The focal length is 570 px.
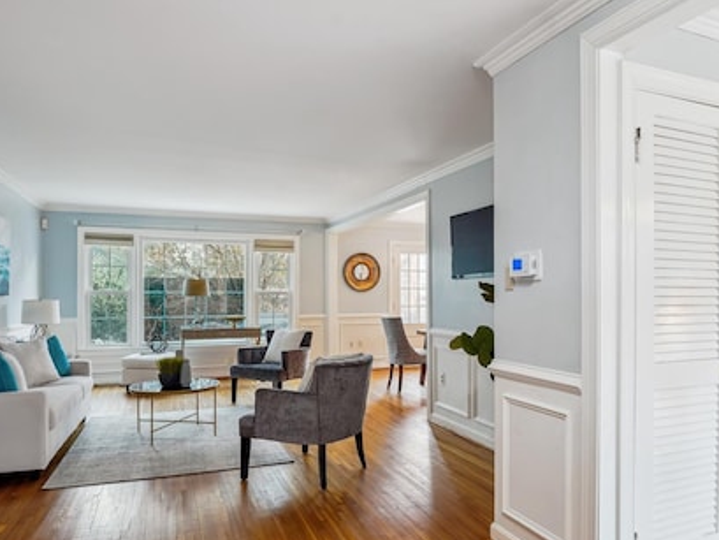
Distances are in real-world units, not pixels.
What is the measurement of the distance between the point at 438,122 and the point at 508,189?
1.36 metres

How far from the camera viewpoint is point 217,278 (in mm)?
8408

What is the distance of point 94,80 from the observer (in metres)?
3.31

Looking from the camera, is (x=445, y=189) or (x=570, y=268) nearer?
(x=570, y=268)

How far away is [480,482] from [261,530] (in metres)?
1.43

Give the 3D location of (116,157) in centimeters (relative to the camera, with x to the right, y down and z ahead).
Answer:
(-204, -94, 514)

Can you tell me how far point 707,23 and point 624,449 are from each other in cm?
179

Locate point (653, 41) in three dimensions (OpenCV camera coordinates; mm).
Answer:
(1187, -919, 2238)

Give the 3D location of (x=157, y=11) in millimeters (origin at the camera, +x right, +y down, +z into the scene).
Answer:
(-818, -1057, 2504)

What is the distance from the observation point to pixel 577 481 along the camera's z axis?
83.9 inches

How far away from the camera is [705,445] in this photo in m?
2.22

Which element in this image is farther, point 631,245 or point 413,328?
point 413,328

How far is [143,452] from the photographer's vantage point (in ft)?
14.5

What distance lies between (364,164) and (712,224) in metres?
3.30

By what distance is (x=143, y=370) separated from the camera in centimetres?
684

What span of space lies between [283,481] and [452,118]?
2.64m

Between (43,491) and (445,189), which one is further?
(445,189)

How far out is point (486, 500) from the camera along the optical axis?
322cm

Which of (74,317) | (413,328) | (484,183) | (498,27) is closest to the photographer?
(498,27)

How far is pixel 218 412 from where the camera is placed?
584 cm

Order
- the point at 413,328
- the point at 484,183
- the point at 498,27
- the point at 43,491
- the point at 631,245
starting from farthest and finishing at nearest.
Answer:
the point at 413,328
the point at 484,183
the point at 43,491
the point at 498,27
the point at 631,245

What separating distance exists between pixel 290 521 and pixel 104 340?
18.9 feet

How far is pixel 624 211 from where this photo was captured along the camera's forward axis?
6.91 ft
